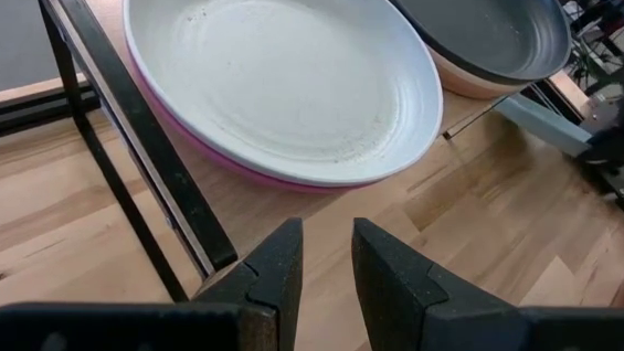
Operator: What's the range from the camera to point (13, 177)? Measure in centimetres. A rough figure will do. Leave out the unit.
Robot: 28
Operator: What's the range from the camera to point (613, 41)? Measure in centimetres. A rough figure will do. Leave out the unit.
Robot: 269
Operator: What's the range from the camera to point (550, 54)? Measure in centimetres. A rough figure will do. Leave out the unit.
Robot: 32
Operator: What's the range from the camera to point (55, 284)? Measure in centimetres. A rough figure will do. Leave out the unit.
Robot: 26
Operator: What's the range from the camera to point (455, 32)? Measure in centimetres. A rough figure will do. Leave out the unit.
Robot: 32
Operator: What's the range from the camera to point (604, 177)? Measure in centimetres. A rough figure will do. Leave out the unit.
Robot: 58
